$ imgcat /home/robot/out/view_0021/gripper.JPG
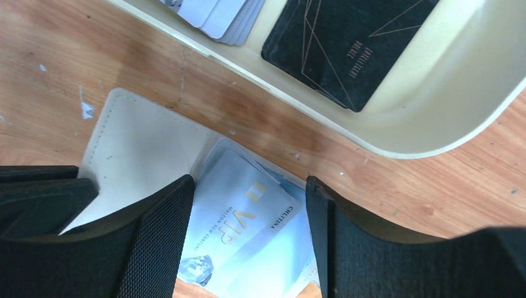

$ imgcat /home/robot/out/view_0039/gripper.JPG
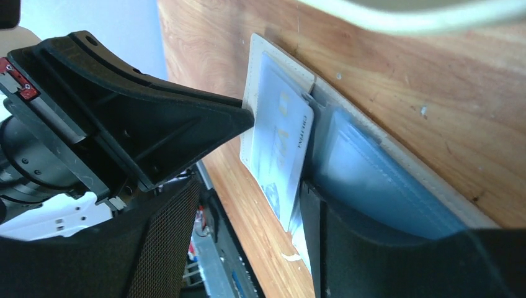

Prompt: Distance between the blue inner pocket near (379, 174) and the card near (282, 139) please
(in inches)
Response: About 2.4 inches.

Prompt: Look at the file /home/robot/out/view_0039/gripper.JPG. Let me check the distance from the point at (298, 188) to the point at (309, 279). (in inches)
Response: About 3.1 inches.

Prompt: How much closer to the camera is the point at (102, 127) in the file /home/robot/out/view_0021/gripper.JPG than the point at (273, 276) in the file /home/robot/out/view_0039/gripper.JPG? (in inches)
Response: 4.3 inches.

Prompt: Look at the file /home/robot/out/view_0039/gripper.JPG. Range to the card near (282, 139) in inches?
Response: About 5.8 inches.

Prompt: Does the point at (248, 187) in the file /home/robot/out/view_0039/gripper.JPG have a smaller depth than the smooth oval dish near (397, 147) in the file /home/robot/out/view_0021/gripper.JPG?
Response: No.

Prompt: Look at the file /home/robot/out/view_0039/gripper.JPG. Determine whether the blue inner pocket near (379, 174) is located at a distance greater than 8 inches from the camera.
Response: No.

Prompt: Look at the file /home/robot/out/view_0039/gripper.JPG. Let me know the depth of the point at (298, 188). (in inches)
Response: About 5.5 inches.

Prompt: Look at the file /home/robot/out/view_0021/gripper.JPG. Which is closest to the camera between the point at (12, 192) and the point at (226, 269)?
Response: The point at (12, 192).

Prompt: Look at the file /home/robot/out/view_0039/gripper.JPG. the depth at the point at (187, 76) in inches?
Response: About 16.2 inches.

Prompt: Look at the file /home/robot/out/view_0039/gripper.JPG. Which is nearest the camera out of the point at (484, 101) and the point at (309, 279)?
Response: The point at (484, 101).

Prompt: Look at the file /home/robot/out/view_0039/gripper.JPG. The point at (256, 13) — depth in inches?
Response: About 6.6 inches.

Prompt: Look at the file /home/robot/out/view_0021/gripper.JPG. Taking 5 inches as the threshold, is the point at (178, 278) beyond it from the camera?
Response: Yes.

